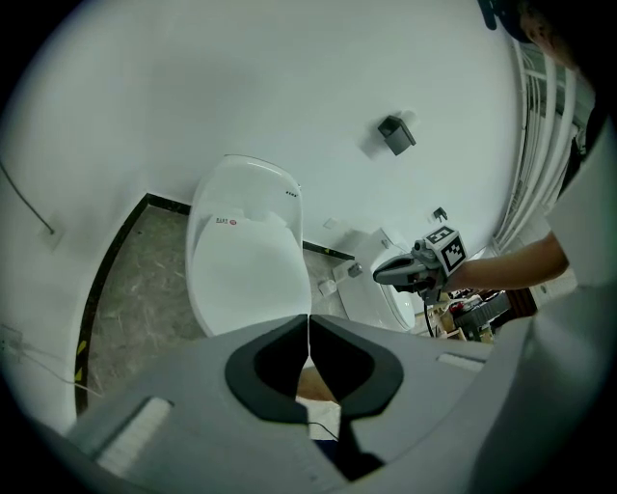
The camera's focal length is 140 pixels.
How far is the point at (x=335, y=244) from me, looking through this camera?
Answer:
54.5 in.
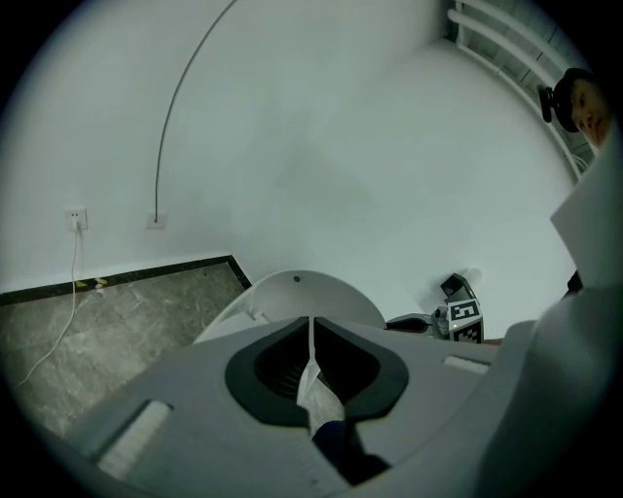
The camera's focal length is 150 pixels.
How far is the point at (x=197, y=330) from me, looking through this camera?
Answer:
24.7 in.
